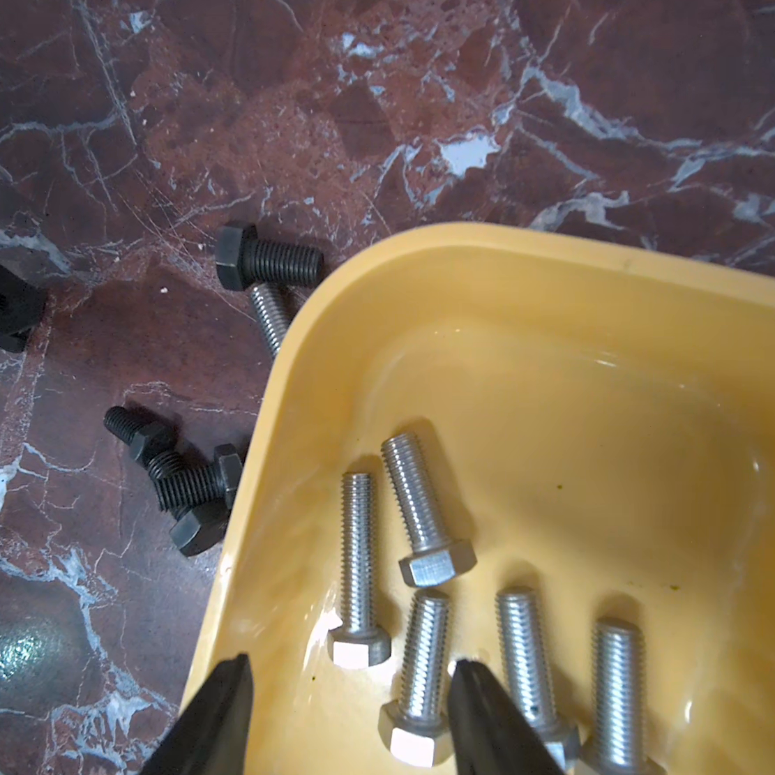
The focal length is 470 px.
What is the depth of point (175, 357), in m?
0.216
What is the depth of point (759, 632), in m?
0.143
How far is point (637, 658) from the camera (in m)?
0.151
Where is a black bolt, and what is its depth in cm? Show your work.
Pixel: (248, 259)
Opposite edges: (215, 256), (323, 256)
Span in the image = 323 − 215 = 108 px
Physical span ≈ 4.2 cm
Depth = focal length × physical span / span in the image = 470 × 4.2 / 108 = 18.3 cm
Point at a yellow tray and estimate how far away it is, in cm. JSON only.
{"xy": [713, 453], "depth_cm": 15.6}
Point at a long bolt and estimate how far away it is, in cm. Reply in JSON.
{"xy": [267, 299], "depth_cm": 19.2}
